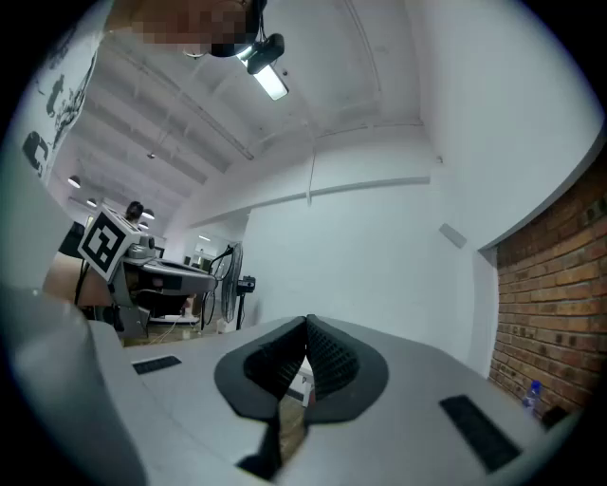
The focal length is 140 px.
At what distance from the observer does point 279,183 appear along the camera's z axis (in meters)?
2.126

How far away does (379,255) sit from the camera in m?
1.187

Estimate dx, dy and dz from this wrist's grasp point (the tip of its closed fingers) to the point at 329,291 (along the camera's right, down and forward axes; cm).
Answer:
(23.9, 42.0, 118.7)

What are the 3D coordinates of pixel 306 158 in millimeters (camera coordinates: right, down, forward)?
(29, -1303, 2041)

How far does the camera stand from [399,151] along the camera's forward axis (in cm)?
134.5

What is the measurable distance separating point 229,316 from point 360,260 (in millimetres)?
1351

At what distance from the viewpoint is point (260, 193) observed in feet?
7.517

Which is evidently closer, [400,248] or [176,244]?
[400,248]

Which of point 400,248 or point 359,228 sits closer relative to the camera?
point 400,248

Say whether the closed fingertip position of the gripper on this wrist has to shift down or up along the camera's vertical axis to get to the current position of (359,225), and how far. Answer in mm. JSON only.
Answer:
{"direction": "up", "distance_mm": 215}

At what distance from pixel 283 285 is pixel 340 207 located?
3.558 feet

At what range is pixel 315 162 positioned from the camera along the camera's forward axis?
75.52 inches

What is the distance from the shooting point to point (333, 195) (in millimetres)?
1650

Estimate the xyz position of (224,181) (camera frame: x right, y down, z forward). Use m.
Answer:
(-2.167, -1.611, 3.382)

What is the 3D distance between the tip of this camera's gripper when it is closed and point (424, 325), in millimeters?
1329

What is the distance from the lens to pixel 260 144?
9.025 ft

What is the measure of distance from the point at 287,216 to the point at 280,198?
33.8 centimetres

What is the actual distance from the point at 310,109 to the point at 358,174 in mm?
1546

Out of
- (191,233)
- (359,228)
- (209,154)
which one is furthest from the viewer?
(191,233)

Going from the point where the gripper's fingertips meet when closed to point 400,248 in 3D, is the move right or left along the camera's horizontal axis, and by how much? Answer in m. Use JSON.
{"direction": "right", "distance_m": 0.849}

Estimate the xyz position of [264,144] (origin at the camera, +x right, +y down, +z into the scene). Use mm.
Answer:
(-914, -2172, 2780)

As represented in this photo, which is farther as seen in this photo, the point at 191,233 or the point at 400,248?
the point at 191,233

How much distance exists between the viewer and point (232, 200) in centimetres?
272.0

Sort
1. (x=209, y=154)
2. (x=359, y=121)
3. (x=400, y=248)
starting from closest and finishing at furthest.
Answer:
(x=400, y=248) < (x=359, y=121) < (x=209, y=154)

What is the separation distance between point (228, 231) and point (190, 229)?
2.150 metres

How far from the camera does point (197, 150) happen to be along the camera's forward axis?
9.310 feet

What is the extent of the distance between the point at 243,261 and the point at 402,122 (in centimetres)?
306.7
